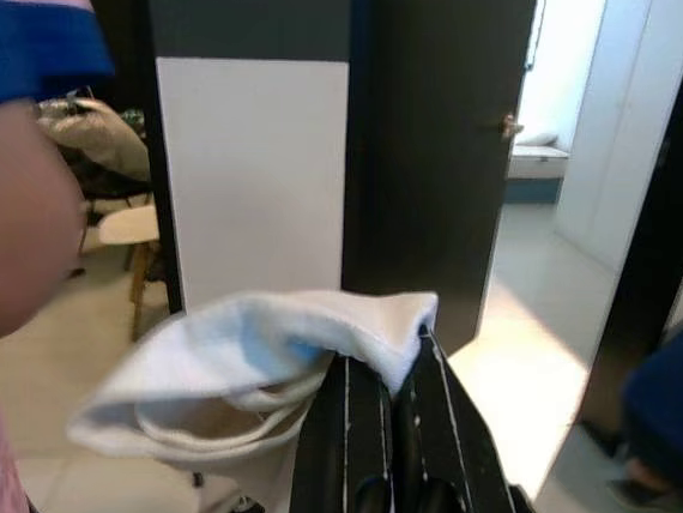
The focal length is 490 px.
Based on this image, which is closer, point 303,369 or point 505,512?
point 505,512

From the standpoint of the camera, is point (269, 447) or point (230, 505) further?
point (230, 505)

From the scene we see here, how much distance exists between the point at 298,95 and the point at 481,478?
875mm

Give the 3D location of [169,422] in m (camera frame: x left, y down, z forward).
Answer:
(0.034, 0.033, 0.098)

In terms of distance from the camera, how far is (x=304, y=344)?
0.301 feet

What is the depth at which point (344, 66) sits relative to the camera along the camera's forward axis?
879mm

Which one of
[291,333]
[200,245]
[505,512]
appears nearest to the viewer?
[505,512]

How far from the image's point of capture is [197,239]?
3.025 ft

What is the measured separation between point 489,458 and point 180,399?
0.061 m

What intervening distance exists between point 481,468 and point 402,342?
0.080 ft

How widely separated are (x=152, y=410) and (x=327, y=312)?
0.136 ft

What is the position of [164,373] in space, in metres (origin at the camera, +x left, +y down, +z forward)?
(0.035, 0.023, 0.096)

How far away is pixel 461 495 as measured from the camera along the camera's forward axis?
0.064m

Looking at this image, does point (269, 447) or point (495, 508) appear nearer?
point (495, 508)

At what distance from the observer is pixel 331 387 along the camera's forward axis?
80 mm

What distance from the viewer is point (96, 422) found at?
0.097 metres

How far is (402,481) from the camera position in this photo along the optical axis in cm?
7.2

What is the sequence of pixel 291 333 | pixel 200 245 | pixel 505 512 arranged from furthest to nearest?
pixel 200 245 → pixel 291 333 → pixel 505 512

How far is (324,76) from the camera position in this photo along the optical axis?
0.875 m

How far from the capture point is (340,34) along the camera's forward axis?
86.0 cm

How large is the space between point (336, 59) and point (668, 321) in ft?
3.063

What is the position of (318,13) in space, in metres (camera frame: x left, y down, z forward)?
(0.038, -0.413, 0.834)
